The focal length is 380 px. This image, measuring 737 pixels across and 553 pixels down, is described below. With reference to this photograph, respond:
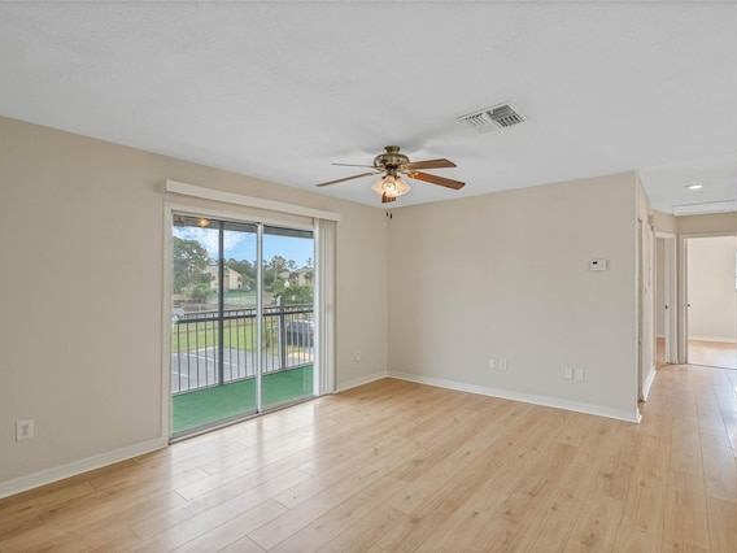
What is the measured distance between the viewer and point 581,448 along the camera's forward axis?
308 centimetres

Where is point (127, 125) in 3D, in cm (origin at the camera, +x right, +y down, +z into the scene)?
(-169, -106, 270)

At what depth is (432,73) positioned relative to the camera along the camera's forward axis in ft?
6.46

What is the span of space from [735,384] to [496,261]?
3.69 meters

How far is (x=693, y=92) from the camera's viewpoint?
82.6 inches

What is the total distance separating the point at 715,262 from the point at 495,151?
8481 millimetres

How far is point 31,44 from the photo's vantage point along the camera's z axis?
1.82 metres

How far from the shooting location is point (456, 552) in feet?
6.32

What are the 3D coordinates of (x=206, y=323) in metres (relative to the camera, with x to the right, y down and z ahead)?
(-1.64, 0.48, 3.90)

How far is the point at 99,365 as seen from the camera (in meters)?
2.95

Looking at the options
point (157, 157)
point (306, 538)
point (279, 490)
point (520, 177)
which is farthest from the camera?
point (520, 177)

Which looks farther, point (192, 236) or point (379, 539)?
point (192, 236)

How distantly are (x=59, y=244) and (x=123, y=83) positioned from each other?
4.43 feet

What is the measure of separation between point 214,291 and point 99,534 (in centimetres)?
211

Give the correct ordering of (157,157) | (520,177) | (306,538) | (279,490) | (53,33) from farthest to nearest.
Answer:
1. (520,177)
2. (157,157)
3. (279,490)
4. (306,538)
5. (53,33)

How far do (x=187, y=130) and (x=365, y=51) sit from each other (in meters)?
1.64

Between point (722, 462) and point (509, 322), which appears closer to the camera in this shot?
point (722, 462)

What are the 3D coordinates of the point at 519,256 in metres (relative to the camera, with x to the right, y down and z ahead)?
(1.80, -0.24, 4.38)

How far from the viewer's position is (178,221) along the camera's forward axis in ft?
11.5

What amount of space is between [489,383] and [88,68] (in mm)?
4628

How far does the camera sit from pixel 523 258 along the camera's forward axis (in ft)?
14.3

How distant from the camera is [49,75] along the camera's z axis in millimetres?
2090
